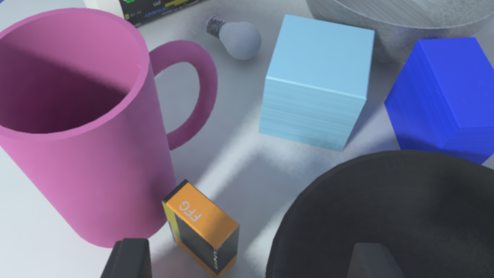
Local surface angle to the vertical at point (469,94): 90°
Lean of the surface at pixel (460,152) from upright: 0°
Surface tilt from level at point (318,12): 74°
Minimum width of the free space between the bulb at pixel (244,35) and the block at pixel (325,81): 1.8 centimeters
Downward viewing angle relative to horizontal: 56°
